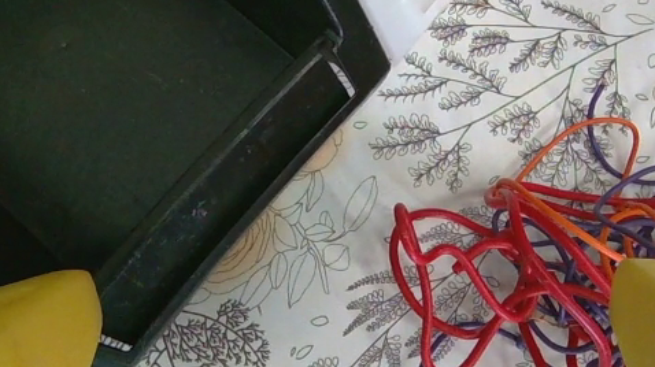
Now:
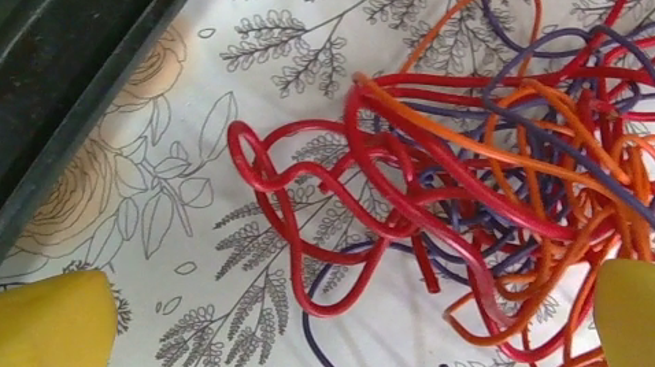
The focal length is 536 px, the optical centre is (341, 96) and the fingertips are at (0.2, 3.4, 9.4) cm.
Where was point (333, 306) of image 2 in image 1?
out of view
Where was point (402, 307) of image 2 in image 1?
out of view
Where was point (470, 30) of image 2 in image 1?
[575, 151]
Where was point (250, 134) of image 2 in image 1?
[407, 216]
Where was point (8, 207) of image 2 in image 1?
[220, 247]
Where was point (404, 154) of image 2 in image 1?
[530, 250]
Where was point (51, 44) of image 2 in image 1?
[276, 125]
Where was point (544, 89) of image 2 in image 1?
[654, 213]
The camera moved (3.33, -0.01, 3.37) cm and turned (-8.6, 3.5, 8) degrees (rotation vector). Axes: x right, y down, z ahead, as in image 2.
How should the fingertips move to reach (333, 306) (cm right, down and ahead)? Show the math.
Same point in image 1: out of view, so can't triangulate
Depth by eye ≈ 13.4 cm
Right of the camera = (x - centre x) × depth / focal length = (333 - 341) × 13.4 / 536 = -0.2 cm
Down from the camera = (y - centre y) × depth / focal length = (306 - 96) × 13.4 / 536 = 5.2 cm
Offset = (right, down, depth) - fingertips = (-0.2, 5.2, 13.4) - (0.2, 3.4, 9.4) = (-0.4, 1.8, 4.0) cm
Between the fingers? no
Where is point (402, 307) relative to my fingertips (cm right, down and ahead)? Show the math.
Same point in image 1: out of view, so can't triangulate
Depth by eye ≈ 15.2 cm
Right of the camera = (x - centre x) × depth / focal length = (402 - 341) × 15.2 / 536 = 1.7 cm
Down from the camera = (y - centre y) × depth / focal length = (307 - 96) × 15.2 / 536 = 6.0 cm
Offset = (right, down, depth) - fingertips = (1.7, 6.0, 15.2) - (0.2, 3.4, 9.4) = (1.5, 2.6, 5.8) cm
Between the fingers? no
